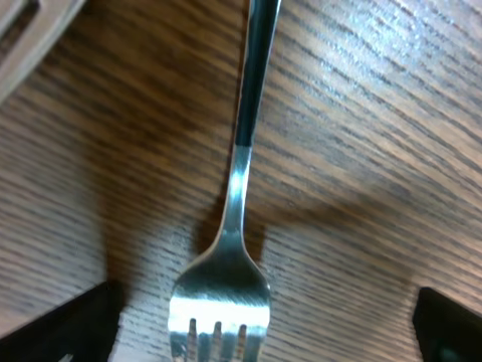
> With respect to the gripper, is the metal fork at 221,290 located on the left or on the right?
Left
